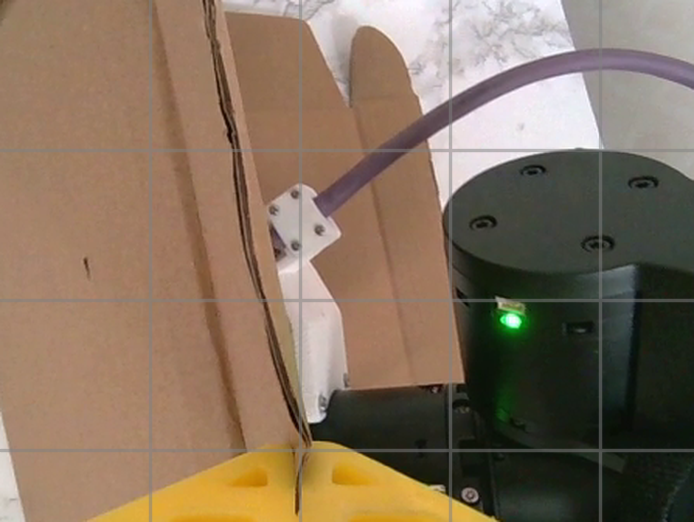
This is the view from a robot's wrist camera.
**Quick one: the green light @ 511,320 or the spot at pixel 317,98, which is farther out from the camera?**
The spot at pixel 317,98

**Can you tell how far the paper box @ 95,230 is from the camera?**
14.6 cm

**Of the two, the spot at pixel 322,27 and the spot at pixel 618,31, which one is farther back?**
The spot at pixel 618,31

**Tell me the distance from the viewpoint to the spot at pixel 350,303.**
33.7 cm

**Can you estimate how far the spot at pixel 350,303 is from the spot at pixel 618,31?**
38.7 cm

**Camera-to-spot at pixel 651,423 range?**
14.6 cm

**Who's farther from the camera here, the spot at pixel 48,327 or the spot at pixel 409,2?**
The spot at pixel 409,2

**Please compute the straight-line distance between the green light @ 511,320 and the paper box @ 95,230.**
10.1 cm

